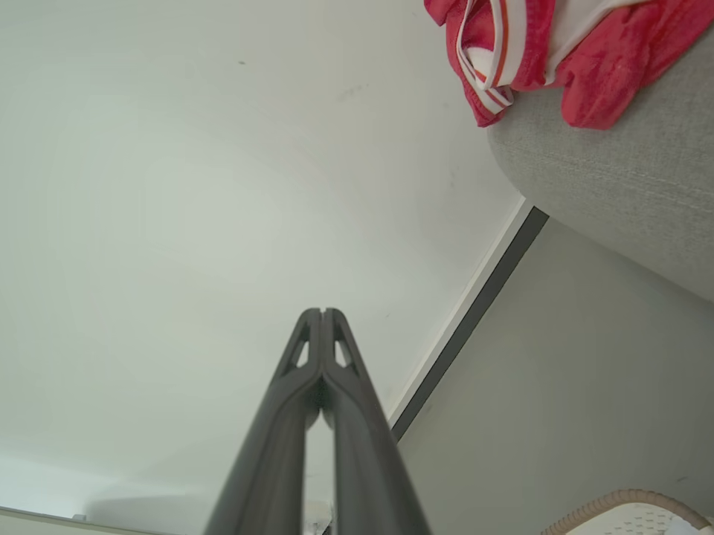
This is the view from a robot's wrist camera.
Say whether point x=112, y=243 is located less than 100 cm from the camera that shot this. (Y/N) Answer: Y.
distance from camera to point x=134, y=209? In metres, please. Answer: 0.592 m.
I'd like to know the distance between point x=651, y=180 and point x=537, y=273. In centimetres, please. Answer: 52.8 cm.
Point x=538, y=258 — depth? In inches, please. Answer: 28.3 in.
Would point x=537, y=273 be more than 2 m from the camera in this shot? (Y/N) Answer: N.
